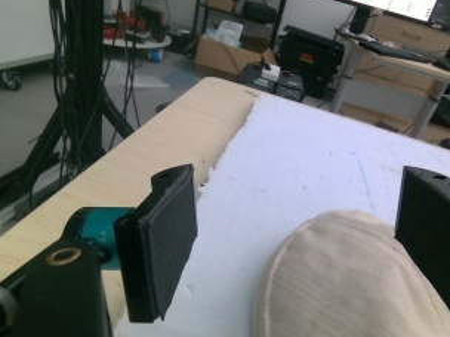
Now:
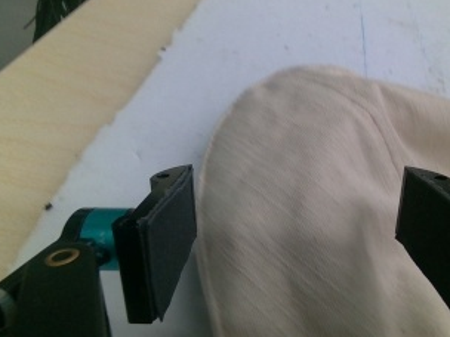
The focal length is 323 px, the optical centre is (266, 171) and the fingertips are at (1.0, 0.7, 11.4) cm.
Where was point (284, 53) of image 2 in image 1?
[304, 193]
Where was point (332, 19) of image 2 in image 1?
[337, 164]
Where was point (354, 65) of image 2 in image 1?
[363, 205]
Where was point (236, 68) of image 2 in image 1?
[265, 205]
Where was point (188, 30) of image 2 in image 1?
[221, 169]
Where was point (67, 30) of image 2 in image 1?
[110, 161]
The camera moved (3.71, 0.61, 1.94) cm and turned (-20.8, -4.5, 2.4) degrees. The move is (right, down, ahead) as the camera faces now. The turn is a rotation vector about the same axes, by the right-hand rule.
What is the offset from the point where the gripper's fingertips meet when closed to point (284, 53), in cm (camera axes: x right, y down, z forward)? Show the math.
In image 1: (304, 193)
Lens distortion: small
Without the rotation = (304, 193) rotated by (20.8, 4.5, -2.4) degrees = (331, 70)
Shift in x = 331 - 284 = 47 px
Pixels from centre = 331 - 266 = 65 px
Depth = (focal length * move right - pixels from centre * move ahead) / shift = (323 * 3.71 - 65 * 1.94) / 47 = (1198.33 - 126.1) / 47 = 1072.23 / 47 = 22.8 cm
Right of the camera = (x - centre x) * depth / focal length = (284 - 266) * 22.8 / 323 = 1.3 cm
Down from the camera = (y - centre y) * depth / focal length = (53 - 171) * 22.8 / 323 = -8.3 cm
Offset = (right, down, depth) - fingertips = (1.3, -8.3, 22.8) - (1.0, 0.7, 11.4) = (0.3, -9.0, 11.4) cm
Would the fingertips close on that exact spot? no
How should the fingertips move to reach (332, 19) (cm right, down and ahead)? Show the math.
In image 1: (337, 164)
Lens distortion: small
Without the rotation = (337, 164) rotated by (20.8, 4.5, -2.4) degrees = (368, 35)
Shift in x = 368 - 332 = 36 px
Pixels from centre = 368 - 266 = 102 px
Depth = (focal length * move right - pixels from centre * move ahead) / shift = (323 * 3.71 - 102 * 1.94) / 36 = (1198.33 - 197.88) / 36 = 1000.45 / 36 = 27.8 cm
Right of the camera = (x - centre x) * depth / focal length = (332 - 266) * 27.8 / 323 = 5.7 cm
Down from the camera = (y - centre y) * depth / focal length = (19 - 171) * 27.8 / 323 = -13.1 cm
Offset = (right, down, depth) - fingertips = (5.7, -13.1, 27.8) - (1.0, 0.7, 11.4) = (4.7, -13.8, 16.4) cm
Would the fingertips close on that exact spot? no
